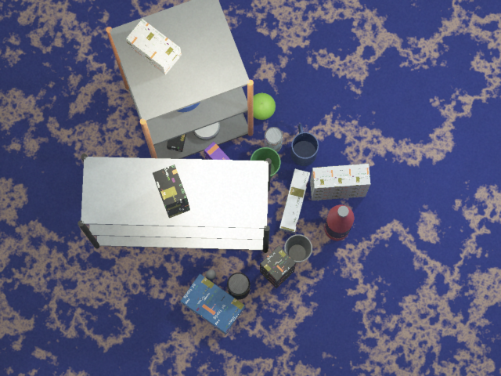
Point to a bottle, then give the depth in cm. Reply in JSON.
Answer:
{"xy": [339, 222], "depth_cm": 414.2}

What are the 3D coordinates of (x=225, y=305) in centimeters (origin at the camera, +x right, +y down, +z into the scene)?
(-7.2, 34.0, 426.0)

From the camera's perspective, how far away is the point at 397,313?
4.32m

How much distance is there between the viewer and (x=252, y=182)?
3968mm

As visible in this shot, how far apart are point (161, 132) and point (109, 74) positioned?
0.44 m

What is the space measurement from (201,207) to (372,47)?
866mm

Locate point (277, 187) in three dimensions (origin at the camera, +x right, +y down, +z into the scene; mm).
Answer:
(81, -1, 4389)

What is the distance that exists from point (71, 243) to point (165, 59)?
83.6 centimetres

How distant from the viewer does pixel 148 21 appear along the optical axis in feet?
12.66

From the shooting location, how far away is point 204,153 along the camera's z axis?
4272mm

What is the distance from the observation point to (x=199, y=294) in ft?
13.99

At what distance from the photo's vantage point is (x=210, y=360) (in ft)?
14.09

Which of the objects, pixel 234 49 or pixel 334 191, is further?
pixel 334 191

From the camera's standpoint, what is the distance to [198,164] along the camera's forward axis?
397.7cm

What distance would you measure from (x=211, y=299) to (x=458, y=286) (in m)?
0.73

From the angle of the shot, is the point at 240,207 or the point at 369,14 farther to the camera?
the point at 369,14

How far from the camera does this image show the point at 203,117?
13.492 ft
